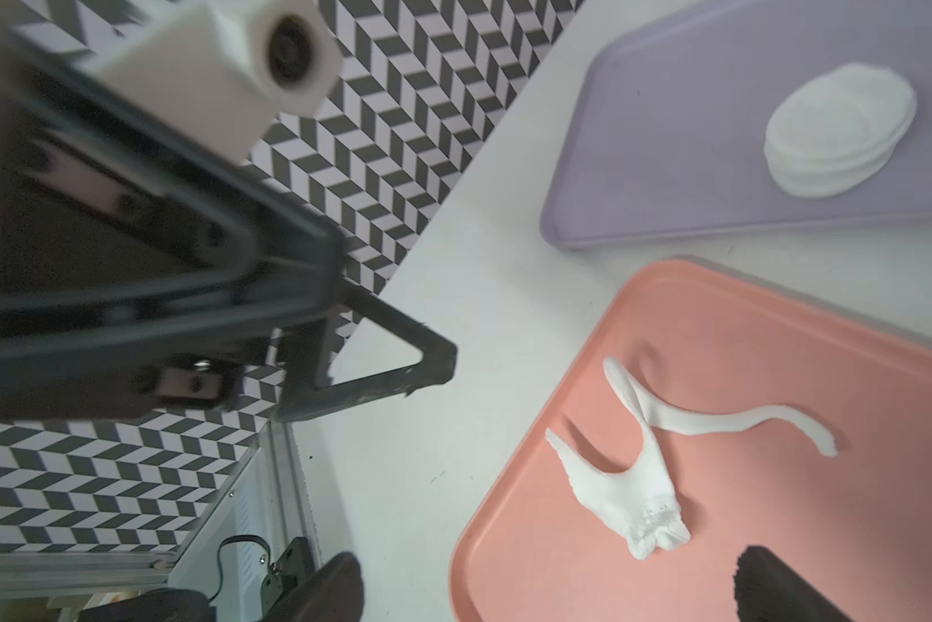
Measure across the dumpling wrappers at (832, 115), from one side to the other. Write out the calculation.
Real size ≈ 6.3 cm
Edges: (811, 79), (869, 178)
Apparent size = √((869 - 811)² + (178 - 79)²) = 115 px
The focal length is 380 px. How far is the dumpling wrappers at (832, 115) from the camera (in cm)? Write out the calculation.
Distance from the camera = focal length · real size / apparent size = 380 · 6.3 / 115 = 20.8 cm
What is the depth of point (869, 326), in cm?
18.8
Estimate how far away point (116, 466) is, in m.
0.48
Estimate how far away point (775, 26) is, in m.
0.29
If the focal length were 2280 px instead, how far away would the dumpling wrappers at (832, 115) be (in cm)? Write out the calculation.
Distance from the camera = focal length · real size / apparent size = 2280 · 6.3 / 115 = 124.9 cm
